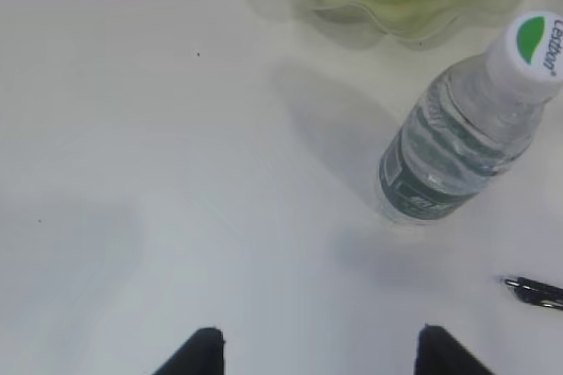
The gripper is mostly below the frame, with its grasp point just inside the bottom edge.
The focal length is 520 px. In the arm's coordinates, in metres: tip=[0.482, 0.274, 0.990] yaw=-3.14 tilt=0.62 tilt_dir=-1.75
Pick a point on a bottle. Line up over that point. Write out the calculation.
Bottle: at (476, 117)
Spot straight below the gripper: (270, 357)
Offset right in the image ≈ 0.079 m
Offset up in the image ≈ 0.104 m
Image right, in the arm's axes = (cos(yaw), sin(yaw)) = (cos(-3.14), sin(-3.14)) = (-1.000, -0.002)
Image up, in the arm's axes = (-sin(yaw), cos(yaw)) = (0.002, -1.000)
Move = offset right × image right + offset up × image up = 0.079 × (-1.000, -0.002) + 0.104 × (0.002, -1.000) = (-0.079, -0.104) m
Target = tip + move = (0.482, 0.274) + (-0.079, -0.104) = (0.403, 0.170) m
Length of the move = √((-0.079)² + (-0.104)²) = 0.131 m
Lined up before moving (within 0.02 m)? 0.131 ≥ 0.02, so no
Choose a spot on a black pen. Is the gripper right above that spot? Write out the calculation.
Black pen: at (533, 292)
Spot straight below the gripper: (270, 357)
Offset right in the image ≈ 0.173 m
Offset up in the image ≈ 0.045 m
Image right, in the arm's axes = (cos(yaw), sin(yaw)) = (cos(-3.14), sin(-3.14)) = (-1.000, -0.002)
Image up, in the arm's axes = (-sin(yaw), cos(yaw)) = (0.002, -1.000)
Move = offset right × image right + offset up × image up = 0.173 × (-1.000, -0.002) + 0.045 × (0.002, -1.000) = (-0.173, -0.045) m
Target = tip + move = (0.482, 0.274) + (-0.173, -0.045) = (0.309, 0.229) m
Length of the move = √((-0.173)² + (-0.045)²) = 0.179 m
Lined up (within 0.02 m)? 0.179 ≥ 0.02, so no
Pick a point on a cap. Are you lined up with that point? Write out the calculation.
Cap: at (538, 53)
Spot straight below the gripper: (270, 357)
Offset right in the image ≈ 0.085 m
Offset up in the image ≈ 0.112 m
Image right, in the arm's axes = (cos(yaw), sin(yaw)) = (cos(-3.14), sin(-3.14)) = (-1.000, -0.002)
Image up, in the arm's axes = (-sin(yaw), cos(yaw)) = (0.002, -1.000)
Move = offset right × image right + offset up × image up = 0.085 × (-1.000, -0.002) + 0.112 × (0.002, -1.000) = (-0.085, -0.112) m
Target = tip + move = (0.482, 0.274) + (-0.085, -0.112) = (0.397, 0.162) m
Length of the move = √((-0.085)² + (-0.112)²) = 0.141 m
Lined up (within 0.02 m)? 0.141 ≥ 0.02, so no
